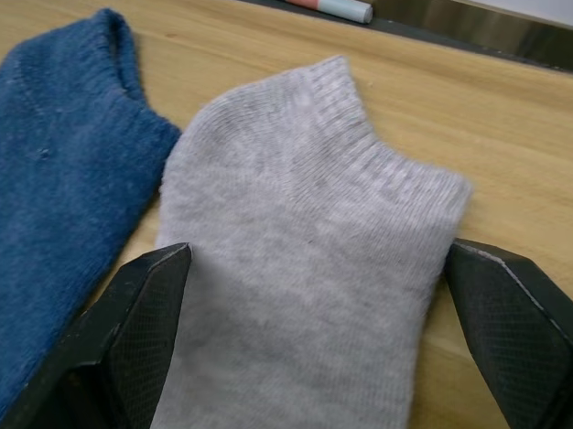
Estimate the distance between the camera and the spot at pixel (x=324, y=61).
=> 118 mm
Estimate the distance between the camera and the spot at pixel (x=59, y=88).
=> 140 mm
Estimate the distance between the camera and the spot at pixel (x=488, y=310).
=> 77 mm
